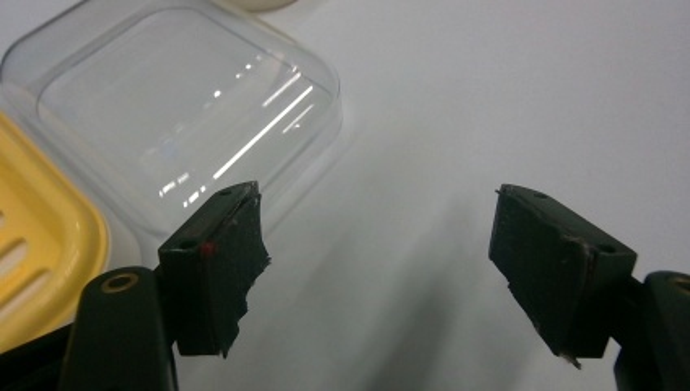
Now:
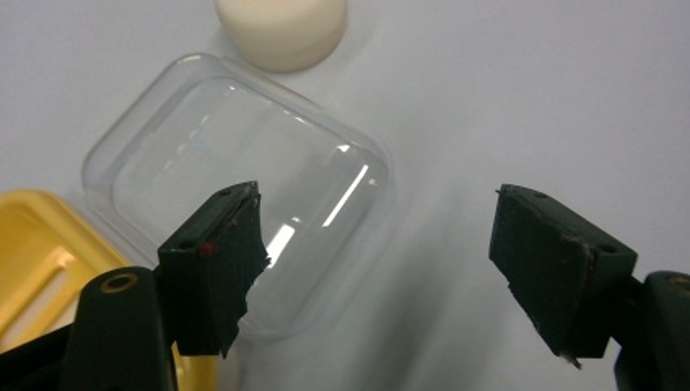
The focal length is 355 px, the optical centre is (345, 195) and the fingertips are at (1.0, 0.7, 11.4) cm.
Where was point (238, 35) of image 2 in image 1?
out of view
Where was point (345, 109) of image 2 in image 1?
[311, 41]
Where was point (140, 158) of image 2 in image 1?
[79, 72]
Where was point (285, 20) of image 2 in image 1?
out of view
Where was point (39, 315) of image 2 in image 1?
out of view
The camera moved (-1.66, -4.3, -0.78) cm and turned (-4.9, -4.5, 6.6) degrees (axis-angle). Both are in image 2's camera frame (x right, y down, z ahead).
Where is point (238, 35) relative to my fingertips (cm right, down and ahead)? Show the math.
Match in image 1: out of view, so can't triangulate
Depth ≈ 16.8 cm
Right of the camera = (x − centre x) × depth ÷ focal length = (238 − 345) × 16.8 ÷ 355 = -5.1 cm
Down from the camera = (y − centre y) × depth ÷ focal length = (35 − 195) × 16.8 ÷ 355 = -7.6 cm
Offset = (right, down, depth) − fingertips = (-5.1, -7.6, 16.8) − (1.0, 0.7, 11.4) = (-6.1, -8.3, 5.4) cm
Between the fingers? no
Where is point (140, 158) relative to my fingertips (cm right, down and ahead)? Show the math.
Match in image 1: (79, 72)
Lens distortion: small
Corrected for the turn = (79, 72) rotated by (4.9, 4.5, -6.6) degrees = (100, 74)
Shift in y = 74 − 158 = -84 px
Pixels from centre = 74 − 195 = -121 px
Depth = (focal length × move down − pixels from centre × move ahead) ÷ shift = (355 × (-4.3) − (-121) × (-0.78)) ÷ (-84) = (-1526.5 − 94.38) ÷ (-84) = -1620.88 ÷ (-84) = 19.3 cm
Right of the camera = (x − centre x) × depth ÷ focal length = (140 − 345) × 19.3 ÷ 355 = -11.1 cm
Down from the camera = (y − centre y) × depth ÷ focal length = (158 − 195) × 19.3 ÷ 355 = -2.0 cm
Offset = (right, down, depth) − fingertips = (-11.1, -2.0, 19.3) − (1.0, 0.7, 11.4) = (-12.1, -2.7, 7.9) cm
Between the fingers? no
